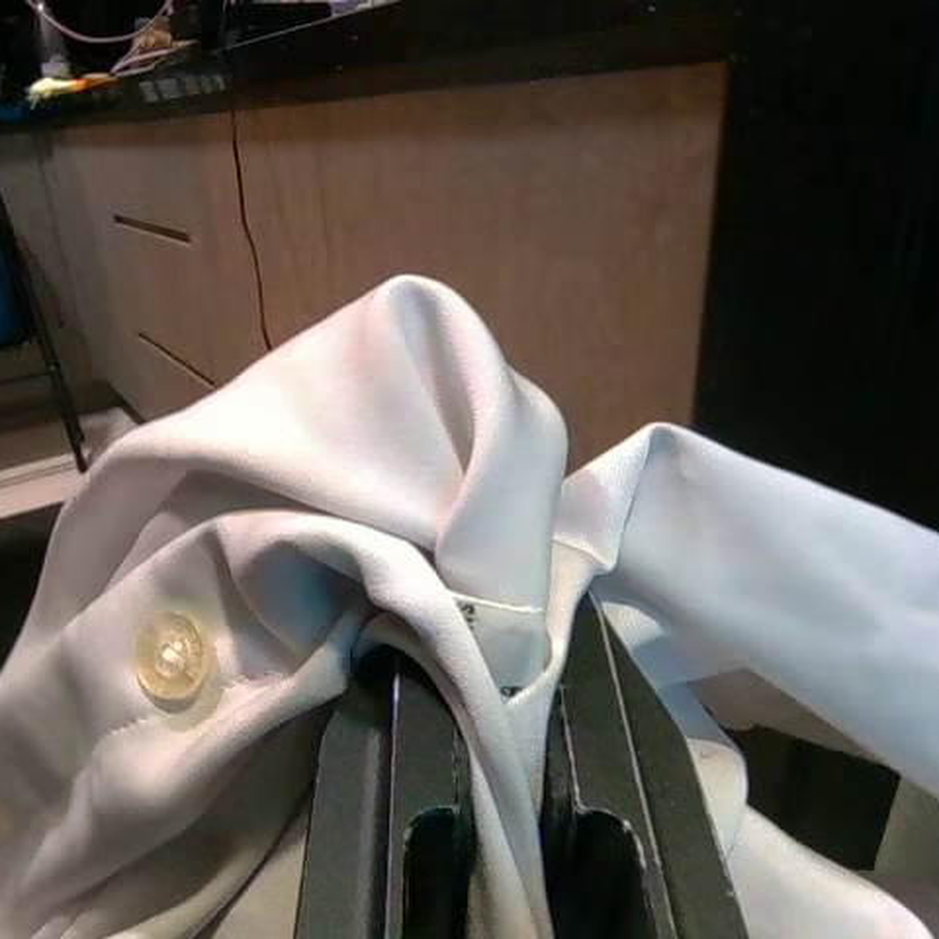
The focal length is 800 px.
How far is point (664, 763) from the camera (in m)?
0.070
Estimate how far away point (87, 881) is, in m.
0.104
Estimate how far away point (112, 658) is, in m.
0.101
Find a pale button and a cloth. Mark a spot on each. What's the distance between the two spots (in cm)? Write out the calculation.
Pale button: pixel (171, 650), depth ≈ 9.5 cm
Cloth: pixel (366, 488), depth ≈ 8.6 cm
Offset in the image plane ≈ 3.1 cm
Depth offset = 9.5 − 8.6 = 0.9 cm
Total distance = √(offset in the image plane² + depth offset²) = √(3.1² + 0.9²) = 3.2 cm
